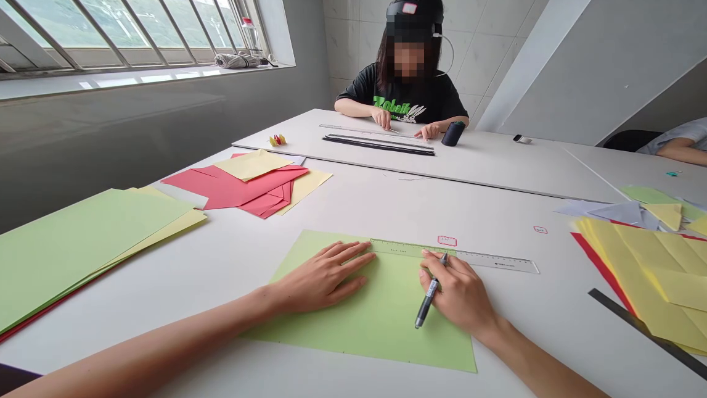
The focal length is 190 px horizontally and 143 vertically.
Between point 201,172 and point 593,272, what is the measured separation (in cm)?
91.1

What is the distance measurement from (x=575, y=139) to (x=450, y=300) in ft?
3.864

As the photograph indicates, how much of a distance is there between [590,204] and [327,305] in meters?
0.734

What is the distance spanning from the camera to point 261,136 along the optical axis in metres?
0.729

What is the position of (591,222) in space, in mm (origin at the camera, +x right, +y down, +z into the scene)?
(576, 75, 392)

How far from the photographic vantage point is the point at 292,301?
248 mm

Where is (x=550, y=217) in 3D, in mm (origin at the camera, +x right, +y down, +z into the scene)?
(491, 60, 418)

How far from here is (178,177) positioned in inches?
21.43

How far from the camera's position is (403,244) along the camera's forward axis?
35.7 centimetres

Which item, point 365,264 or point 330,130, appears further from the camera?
point 330,130

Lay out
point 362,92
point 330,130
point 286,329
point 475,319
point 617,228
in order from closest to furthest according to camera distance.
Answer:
point 475,319 → point 286,329 → point 617,228 → point 330,130 → point 362,92

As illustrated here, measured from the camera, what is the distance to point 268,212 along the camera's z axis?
43.1 cm

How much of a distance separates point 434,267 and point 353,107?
3.140 feet

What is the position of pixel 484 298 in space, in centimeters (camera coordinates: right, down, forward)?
(17.9, 18.1, 23.6)

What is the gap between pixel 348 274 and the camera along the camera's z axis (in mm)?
282

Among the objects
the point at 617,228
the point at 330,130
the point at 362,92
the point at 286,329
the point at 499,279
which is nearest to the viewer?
the point at 286,329

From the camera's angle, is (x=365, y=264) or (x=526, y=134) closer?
(x=365, y=264)

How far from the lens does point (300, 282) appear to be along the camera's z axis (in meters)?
0.264

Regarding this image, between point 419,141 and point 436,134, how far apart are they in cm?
11.4

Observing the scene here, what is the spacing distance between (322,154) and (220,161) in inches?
10.76

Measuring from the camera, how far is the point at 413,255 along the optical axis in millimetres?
334

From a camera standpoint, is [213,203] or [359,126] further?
[359,126]

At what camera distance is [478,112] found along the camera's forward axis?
58.59 inches
